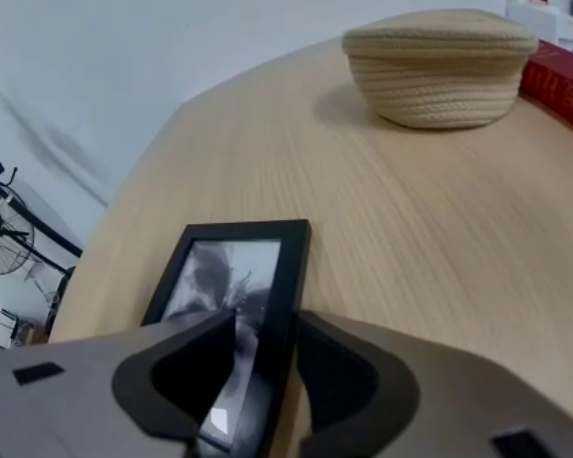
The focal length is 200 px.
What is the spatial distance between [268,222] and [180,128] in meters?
0.473

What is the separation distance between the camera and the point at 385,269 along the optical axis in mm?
118

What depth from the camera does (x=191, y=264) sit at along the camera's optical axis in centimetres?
15.2

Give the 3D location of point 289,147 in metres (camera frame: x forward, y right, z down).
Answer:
(0.223, 0.004, -0.093)

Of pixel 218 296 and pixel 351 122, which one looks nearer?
pixel 218 296

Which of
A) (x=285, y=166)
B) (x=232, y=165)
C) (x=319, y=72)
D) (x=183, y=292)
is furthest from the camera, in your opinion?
(x=319, y=72)

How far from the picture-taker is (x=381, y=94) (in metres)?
0.164

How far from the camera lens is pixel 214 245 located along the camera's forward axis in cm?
15.6

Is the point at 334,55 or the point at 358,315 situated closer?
the point at 358,315

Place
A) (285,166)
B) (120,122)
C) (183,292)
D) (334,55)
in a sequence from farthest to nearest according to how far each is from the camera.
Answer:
(120,122), (334,55), (285,166), (183,292)

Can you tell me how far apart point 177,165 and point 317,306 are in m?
0.317

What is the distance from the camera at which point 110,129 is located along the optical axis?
0.700 meters

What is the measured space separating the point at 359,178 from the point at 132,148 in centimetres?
109.6

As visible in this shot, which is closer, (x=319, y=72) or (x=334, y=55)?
(x=319, y=72)

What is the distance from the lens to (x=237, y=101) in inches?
16.16

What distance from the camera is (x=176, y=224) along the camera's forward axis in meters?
0.208

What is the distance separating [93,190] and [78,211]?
33.2 centimetres

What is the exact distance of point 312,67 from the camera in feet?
1.308

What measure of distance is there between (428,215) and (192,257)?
0.177m

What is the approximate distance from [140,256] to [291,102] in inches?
12.36

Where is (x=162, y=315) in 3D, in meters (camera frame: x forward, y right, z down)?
(0.130, -0.089, 0.066)

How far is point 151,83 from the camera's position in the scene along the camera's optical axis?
0.600m

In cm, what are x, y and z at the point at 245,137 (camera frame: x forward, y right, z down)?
(27.5, -5.8, -13.2)
